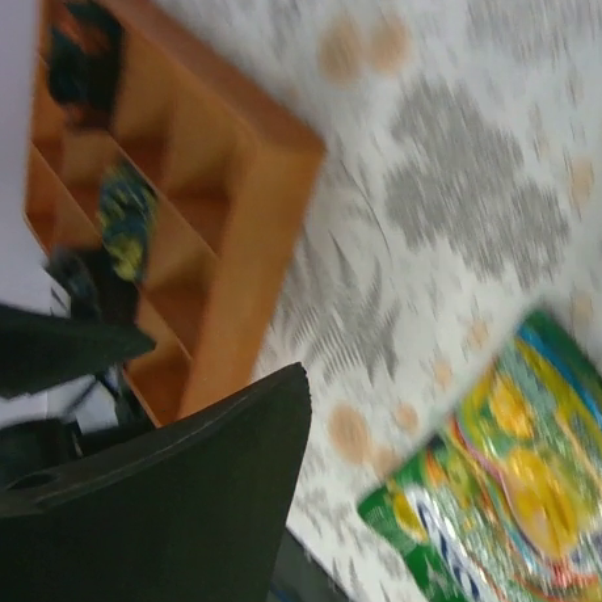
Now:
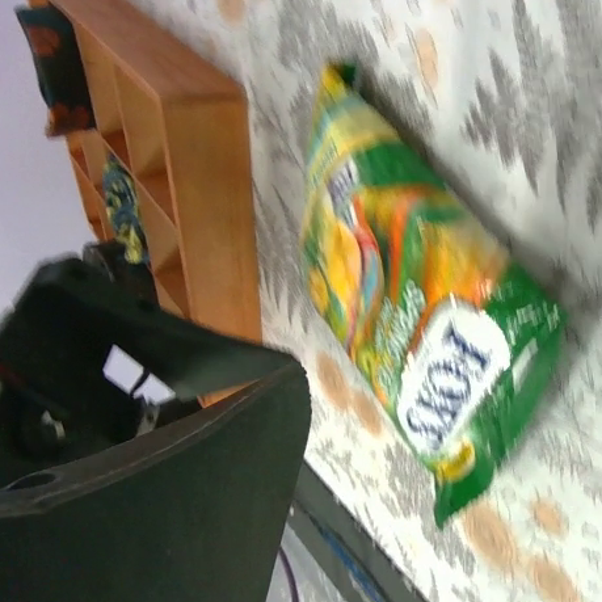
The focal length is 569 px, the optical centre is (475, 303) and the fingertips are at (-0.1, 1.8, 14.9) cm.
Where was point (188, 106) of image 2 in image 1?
[276, 149]
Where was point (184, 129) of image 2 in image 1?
[267, 169]
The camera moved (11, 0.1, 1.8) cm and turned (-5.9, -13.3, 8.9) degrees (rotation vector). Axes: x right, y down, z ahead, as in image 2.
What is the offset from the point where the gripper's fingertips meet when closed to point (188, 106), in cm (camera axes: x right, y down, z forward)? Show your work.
Match in image 1: (276, 149)
Lens distortion: small
With the camera's turn undone = (276, 149) rotated by (5.9, 13.3, -8.9) degrees = (386, 117)
Disparity in x = 386 - 188 = 198 px
Pixels from centre = 386 - 475 = -89 px
Depth = (focal length · move right - pixels from centre · move ahead) / disparity = (569 · 11 - (-89) · 1.8) / 198 = (6259 - (-160.2)) / 198 = 6419.2 / 198 = 32.4 cm
Right of the camera ≈ -16.5 cm
Down from the camera ≈ -11.3 cm
From the fingertips = (right, down, depth) - fingertips = (-16.5, -11.3, 32.4) - (-0.1, 1.8, 14.9) = (-16.4, -13.1, 17.5) cm
Would closing now pinch that exact spot? no
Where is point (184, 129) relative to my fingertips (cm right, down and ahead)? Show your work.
Match in image 1: (267, 169)
Lens distortion: small
With the camera's turn undone = (267, 169) rotated by (5.9, 13.3, -8.9) degrees = (382, 138)
Disparity in x = 382 - 184 = 198 px
Pixels from centre = 382 - 475 = -93 px
Depth = (focal length · move right - pixels from centre · move ahead) / disparity = (569 · 11 - (-93) · 1.8) / 198 = (6259 - (-167.4)) / 198 = 6426.4 / 198 = 32.5 cm
Right of the camera ≈ -16.8 cm
Down from the camera ≈ -10.0 cm
From the fingertips = (right, down, depth) - fingertips = (-16.8, -10.0, 32.5) - (-0.1, 1.8, 14.9) = (-16.7, -11.8, 17.6) cm
Would closing now pinch that exact spot? no
